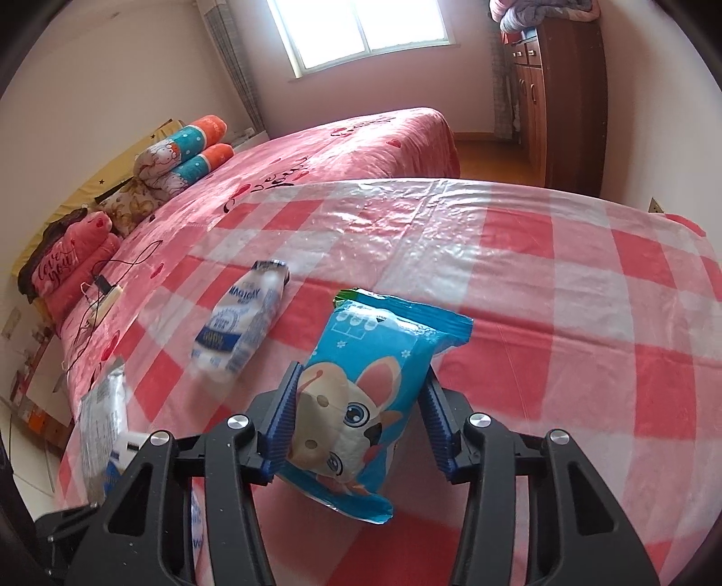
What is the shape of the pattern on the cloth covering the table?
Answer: Squares in a checked arrangement.
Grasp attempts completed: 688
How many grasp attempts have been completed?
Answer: A total of 688 grasp attempts have been completed.
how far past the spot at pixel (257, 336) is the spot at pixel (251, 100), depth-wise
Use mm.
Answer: 1918
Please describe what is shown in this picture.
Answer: A black gripper holds a blue packet with a cartoon animal face above a red-and-white checked surface, with a pink-covered bed and a window in the background.
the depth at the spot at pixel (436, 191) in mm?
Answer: 240
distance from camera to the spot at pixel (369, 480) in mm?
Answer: 84
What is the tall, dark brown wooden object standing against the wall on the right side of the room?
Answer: It is a wooden cabinet.
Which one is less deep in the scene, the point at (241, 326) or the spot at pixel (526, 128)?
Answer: point at (241, 326)
